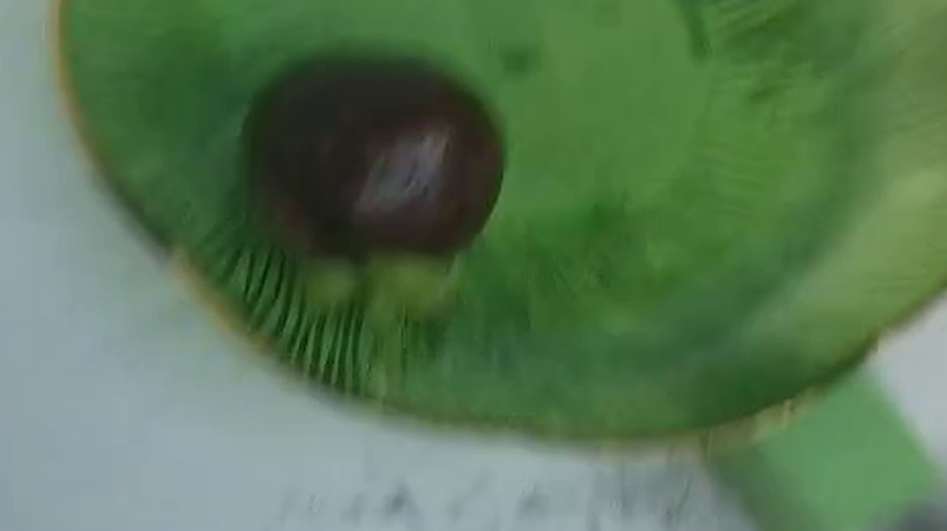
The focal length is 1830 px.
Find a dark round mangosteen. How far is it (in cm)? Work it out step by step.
Pixel: (377, 163)
Edge pixels: (249, 158), (502, 158)
Span in pixels = 502 - 249 = 253 px
Real span ≈ 6.0 cm
Distance from the camera = focal length * real span / span in pixels = 1830 * 6.0 / 253 = 43.4 cm
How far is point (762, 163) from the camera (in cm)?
50.1
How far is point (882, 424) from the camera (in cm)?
44.0
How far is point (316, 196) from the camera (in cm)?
43.1
